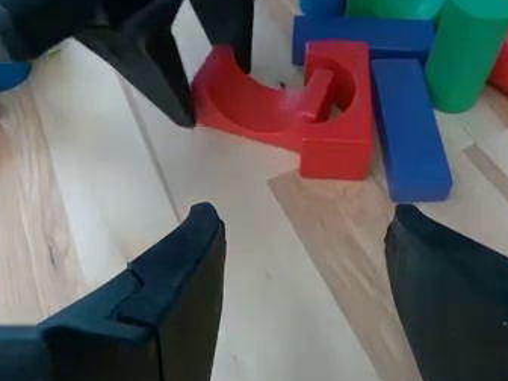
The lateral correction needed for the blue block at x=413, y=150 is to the right.
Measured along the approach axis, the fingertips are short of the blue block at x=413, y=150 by 4.1 inches.
